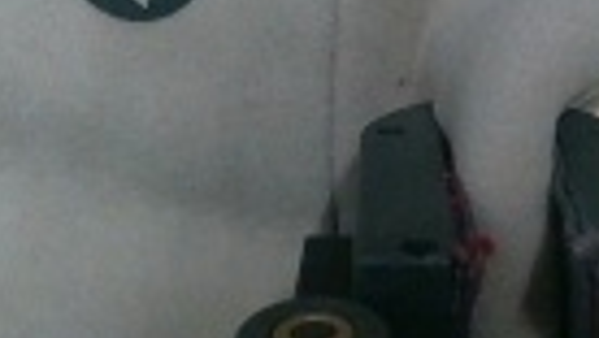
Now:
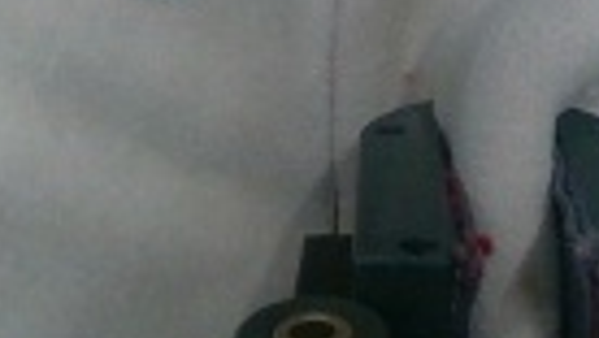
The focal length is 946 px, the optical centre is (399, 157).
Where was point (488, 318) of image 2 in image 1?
moved
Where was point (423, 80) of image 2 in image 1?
moved
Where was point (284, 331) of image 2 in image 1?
on the gripper
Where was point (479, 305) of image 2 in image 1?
moved
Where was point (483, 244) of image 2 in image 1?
moved
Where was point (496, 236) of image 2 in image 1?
moved
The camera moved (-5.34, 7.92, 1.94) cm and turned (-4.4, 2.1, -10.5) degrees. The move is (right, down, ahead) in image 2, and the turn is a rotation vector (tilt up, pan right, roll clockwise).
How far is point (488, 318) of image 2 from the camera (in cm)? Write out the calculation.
Same point in image 1: it moved, so can't triangulate
Depth by eye ≈ 8.6 cm
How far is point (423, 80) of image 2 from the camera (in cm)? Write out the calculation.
Same point in image 1: it moved, so can't triangulate
Depth by eye ≈ 10.2 cm
